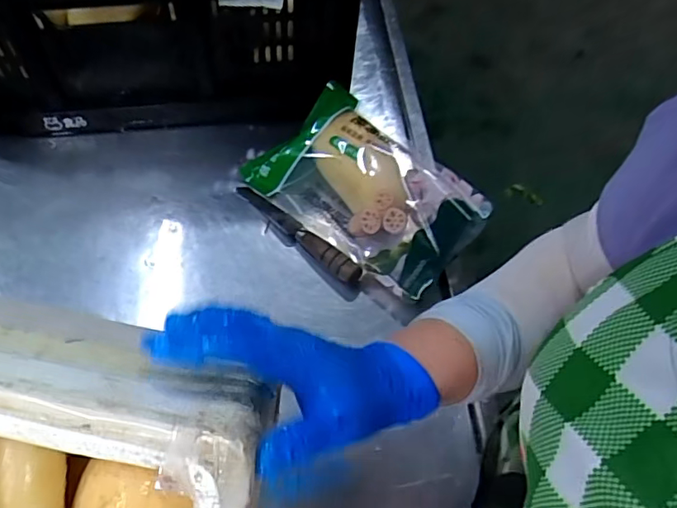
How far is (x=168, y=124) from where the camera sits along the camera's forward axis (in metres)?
0.776

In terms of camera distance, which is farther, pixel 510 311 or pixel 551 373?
pixel 510 311

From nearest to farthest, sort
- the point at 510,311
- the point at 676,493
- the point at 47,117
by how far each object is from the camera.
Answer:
the point at 676,493
the point at 510,311
the point at 47,117

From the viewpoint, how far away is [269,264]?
672 mm

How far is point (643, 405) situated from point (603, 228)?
0.144 meters

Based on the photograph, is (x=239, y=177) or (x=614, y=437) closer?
(x=614, y=437)

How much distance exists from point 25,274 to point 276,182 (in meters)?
0.344

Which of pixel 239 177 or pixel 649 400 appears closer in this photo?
pixel 649 400

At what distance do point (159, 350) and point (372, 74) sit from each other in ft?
2.212

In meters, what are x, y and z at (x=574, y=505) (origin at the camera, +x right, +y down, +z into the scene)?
(0.108, 0.117, 0.256)

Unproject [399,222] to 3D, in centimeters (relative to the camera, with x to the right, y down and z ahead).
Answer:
(6.9, -3.6, 65.3)

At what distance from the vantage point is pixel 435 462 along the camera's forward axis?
22.16 inches

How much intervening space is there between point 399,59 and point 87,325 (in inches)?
26.02

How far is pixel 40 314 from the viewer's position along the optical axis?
388 millimetres

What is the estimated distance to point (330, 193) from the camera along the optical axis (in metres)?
0.739

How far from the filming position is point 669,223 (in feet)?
0.982

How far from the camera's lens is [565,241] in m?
0.424

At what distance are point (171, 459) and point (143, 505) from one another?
6.5cm

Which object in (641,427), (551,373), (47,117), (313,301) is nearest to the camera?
(641,427)

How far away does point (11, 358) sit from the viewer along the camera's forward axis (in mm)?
294

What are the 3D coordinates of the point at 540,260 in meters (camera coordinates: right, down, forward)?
(0.149, 0.006, 0.420)

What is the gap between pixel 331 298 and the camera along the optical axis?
0.654m

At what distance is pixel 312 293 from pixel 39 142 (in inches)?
18.54
